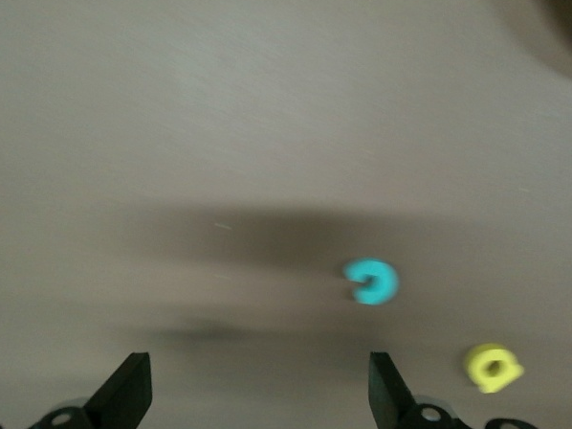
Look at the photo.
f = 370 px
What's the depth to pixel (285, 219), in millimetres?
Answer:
202
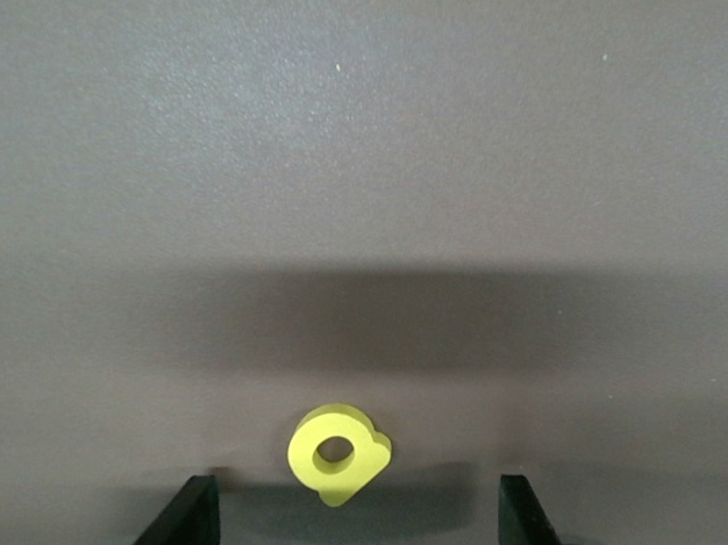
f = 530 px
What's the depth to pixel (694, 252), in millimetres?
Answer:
145
